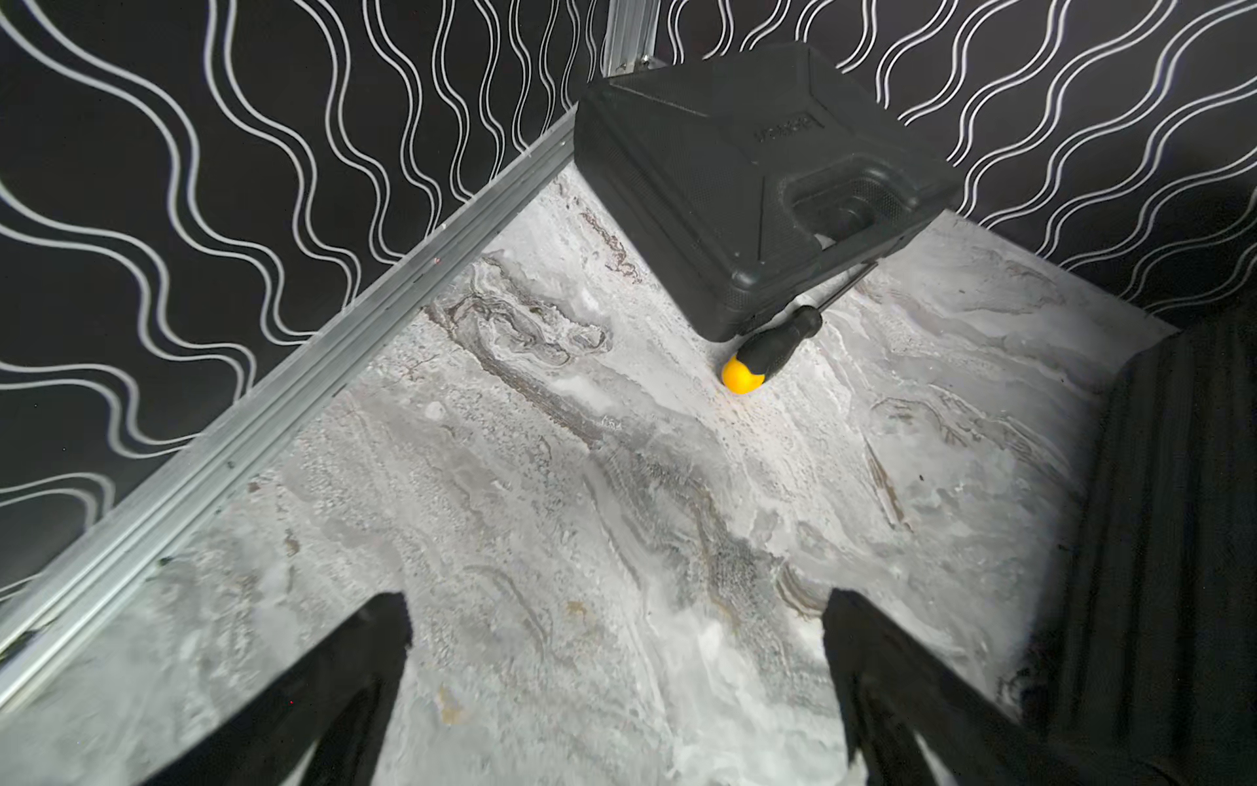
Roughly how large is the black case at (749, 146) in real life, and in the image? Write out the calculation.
Actual size ~ 18.5 cm
Opposite edges: (689, 64), (840, 271)
Size in pixels = sqrt((840 - 689)**2 + (271 - 64)**2) = 256 px
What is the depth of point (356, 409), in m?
0.236
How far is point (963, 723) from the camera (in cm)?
6.1
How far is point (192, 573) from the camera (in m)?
0.192
